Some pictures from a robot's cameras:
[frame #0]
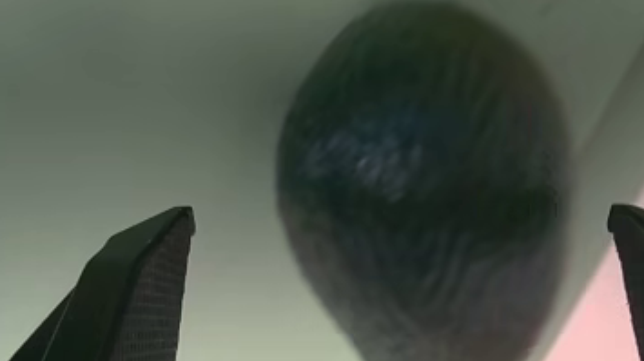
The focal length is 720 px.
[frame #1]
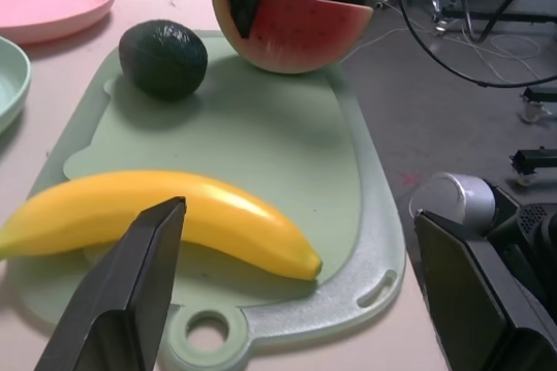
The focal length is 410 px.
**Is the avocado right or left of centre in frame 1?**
left

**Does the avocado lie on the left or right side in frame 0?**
right

